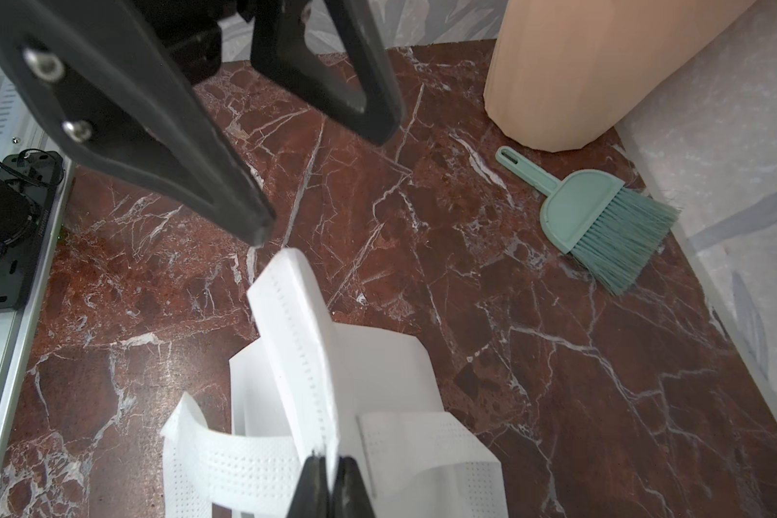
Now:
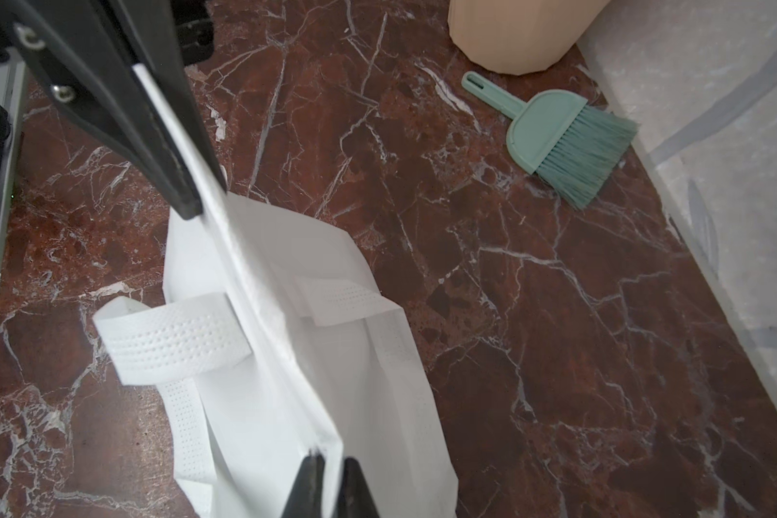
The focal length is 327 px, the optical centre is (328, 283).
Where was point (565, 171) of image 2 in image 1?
[601, 255]
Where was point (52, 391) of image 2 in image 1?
[75, 440]
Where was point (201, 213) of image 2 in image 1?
moved
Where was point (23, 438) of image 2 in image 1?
[43, 488]
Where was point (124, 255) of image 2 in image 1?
[156, 306]
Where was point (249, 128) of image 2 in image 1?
[285, 187]
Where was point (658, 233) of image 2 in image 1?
[700, 327]
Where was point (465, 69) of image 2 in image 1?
[499, 143]
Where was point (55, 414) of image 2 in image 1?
[76, 464]
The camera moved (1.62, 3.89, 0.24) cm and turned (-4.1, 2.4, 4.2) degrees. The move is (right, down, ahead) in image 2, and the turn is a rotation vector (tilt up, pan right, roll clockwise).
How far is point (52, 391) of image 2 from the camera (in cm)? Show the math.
In image 1: (75, 440)
Lens distortion: small, but non-square pixels can throw off triangulation
Estimated depth ~ 29.9 cm
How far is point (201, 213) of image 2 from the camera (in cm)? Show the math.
In image 1: it moved, so can't triangulate
Estimated depth ~ 10.5 cm
